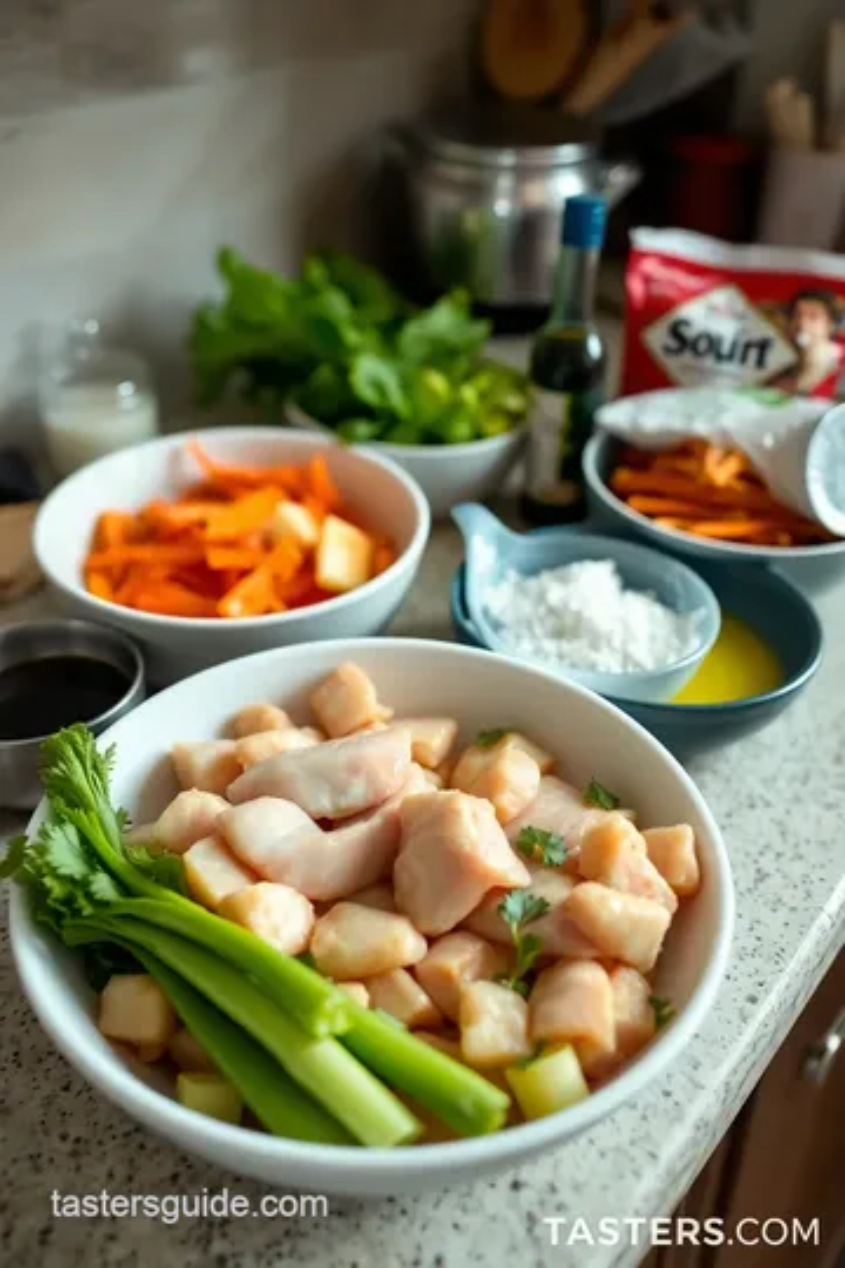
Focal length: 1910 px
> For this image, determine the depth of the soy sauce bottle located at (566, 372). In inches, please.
40.0 inches
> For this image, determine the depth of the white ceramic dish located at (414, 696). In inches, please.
33.4 inches
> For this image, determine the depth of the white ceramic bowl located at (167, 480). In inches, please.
39.8 inches
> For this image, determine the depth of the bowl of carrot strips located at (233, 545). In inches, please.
37.2 inches
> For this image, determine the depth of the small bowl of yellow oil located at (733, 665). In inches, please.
37.6 inches
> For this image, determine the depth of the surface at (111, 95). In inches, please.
41.9 inches
